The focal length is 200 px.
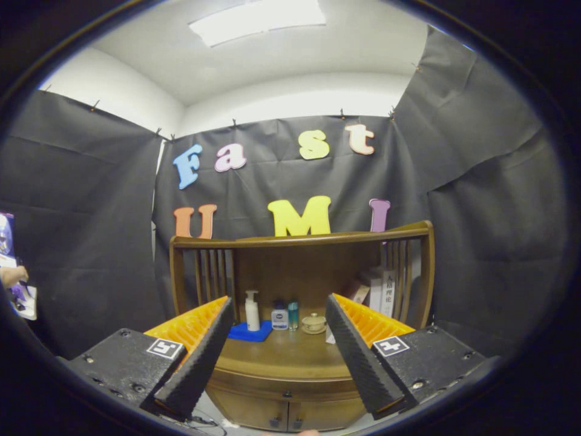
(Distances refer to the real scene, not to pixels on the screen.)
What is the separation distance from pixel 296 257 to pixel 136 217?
1020mm

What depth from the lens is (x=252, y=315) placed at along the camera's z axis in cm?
56.8

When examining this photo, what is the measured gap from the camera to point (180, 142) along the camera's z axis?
4.313 ft

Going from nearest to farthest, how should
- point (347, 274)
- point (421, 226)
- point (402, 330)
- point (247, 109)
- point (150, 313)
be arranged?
point (402, 330)
point (421, 226)
point (347, 274)
point (150, 313)
point (247, 109)

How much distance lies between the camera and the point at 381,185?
3.349 feet

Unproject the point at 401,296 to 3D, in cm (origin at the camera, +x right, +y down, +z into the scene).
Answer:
(28.7, 22.5, 39.6)

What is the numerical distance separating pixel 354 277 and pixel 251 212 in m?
0.675

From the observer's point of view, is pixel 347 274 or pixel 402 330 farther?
pixel 347 274

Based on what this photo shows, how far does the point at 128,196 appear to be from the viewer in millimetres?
890

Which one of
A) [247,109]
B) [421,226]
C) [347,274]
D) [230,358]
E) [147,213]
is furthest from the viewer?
[247,109]

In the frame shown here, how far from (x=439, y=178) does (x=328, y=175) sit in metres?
0.642

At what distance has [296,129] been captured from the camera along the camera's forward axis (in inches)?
47.53

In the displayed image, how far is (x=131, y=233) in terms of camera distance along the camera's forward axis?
2.846 feet

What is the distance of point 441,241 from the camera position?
0.746 metres

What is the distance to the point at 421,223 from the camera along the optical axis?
32.3cm

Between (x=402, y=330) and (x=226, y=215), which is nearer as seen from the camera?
(x=402, y=330)

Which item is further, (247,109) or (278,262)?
(247,109)

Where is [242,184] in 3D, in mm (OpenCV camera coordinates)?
(-279, -229, 1115)

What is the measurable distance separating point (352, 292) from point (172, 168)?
145.8 centimetres

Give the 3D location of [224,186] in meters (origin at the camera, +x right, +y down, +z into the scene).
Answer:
(-0.400, -0.219, 1.125)

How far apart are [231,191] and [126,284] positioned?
36.14 inches

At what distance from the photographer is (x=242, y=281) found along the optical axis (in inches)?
26.32

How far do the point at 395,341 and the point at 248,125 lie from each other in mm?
1539
